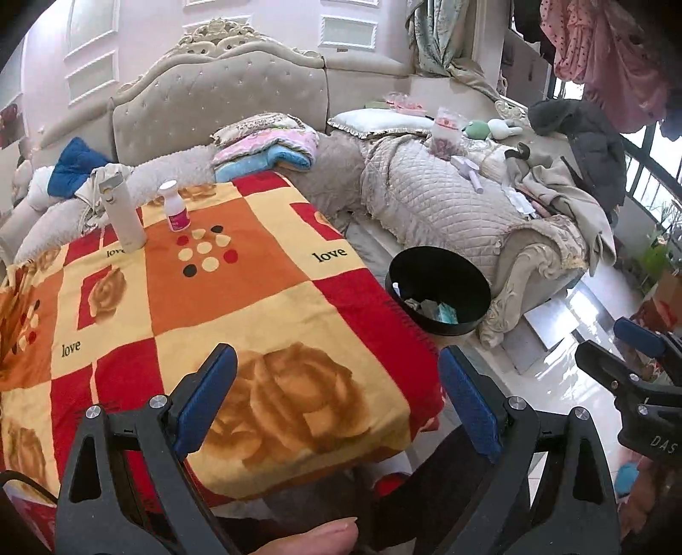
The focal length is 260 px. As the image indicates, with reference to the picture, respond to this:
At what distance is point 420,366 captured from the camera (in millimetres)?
310

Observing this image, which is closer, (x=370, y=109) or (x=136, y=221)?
(x=136, y=221)

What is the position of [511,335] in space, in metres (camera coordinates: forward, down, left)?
(0.833, 0.216, -0.667)

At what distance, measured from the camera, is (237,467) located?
21.1 centimetres

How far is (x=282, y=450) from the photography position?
0.23 m

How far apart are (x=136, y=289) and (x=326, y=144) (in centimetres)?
116.9

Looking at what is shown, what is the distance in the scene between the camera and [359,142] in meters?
1.41

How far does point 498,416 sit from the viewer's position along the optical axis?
64 millimetres

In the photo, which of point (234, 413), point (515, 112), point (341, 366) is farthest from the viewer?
point (515, 112)

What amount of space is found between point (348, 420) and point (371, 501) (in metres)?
0.50

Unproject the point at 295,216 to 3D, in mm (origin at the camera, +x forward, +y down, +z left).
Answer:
(531, -131, 88)

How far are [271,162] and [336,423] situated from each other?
108.5 centimetres

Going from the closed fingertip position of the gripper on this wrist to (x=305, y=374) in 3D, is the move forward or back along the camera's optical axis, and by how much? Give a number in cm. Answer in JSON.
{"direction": "forward", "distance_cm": 16.3}

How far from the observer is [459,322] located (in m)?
0.53

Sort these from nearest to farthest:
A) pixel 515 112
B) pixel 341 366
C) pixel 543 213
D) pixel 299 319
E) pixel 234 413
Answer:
pixel 234 413
pixel 341 366
pixel 299 319
pixel 543 213
pixel 515 112

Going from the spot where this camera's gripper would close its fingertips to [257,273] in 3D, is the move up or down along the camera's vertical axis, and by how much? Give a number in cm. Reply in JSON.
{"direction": "up", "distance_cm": 4.3}

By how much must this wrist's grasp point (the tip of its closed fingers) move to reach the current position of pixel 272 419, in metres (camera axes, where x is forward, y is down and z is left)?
(0.123, 0.119, 0.071)

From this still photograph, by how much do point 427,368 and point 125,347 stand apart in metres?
0.43

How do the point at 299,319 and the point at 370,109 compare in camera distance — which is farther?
the point at 370,109

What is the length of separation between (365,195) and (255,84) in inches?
39.49

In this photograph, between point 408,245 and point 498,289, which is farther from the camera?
point 408,245

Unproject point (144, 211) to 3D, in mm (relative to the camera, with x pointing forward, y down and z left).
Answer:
(553, -184, 520)

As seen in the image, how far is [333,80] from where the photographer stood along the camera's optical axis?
149.1 cm

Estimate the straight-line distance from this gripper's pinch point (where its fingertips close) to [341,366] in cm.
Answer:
18.6

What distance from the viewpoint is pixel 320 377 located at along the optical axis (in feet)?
0.96

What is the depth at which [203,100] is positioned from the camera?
1159mm

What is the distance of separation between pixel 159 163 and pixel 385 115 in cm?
139.7
